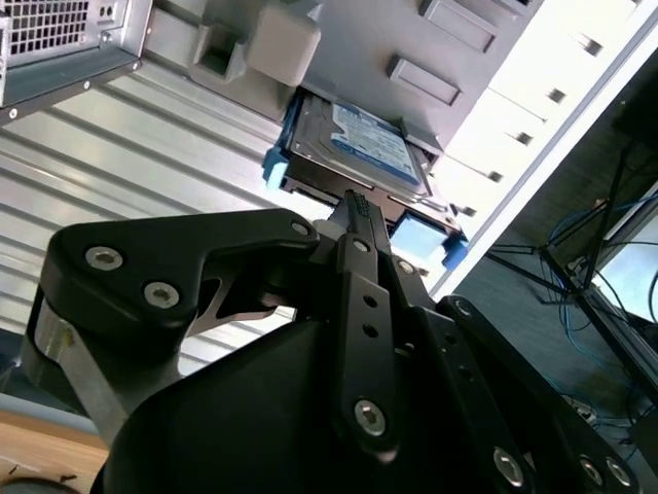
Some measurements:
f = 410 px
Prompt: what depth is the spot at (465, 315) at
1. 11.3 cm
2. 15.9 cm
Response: 1.

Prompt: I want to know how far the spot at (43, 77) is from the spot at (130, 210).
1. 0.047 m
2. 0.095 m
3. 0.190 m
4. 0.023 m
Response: 3.

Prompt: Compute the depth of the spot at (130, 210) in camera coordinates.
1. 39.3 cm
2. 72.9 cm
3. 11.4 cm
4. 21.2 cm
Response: 1.

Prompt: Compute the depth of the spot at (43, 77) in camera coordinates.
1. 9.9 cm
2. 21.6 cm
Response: 2.

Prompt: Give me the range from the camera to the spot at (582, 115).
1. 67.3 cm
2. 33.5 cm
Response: 2.

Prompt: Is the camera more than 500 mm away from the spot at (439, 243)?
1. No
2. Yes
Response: 1.

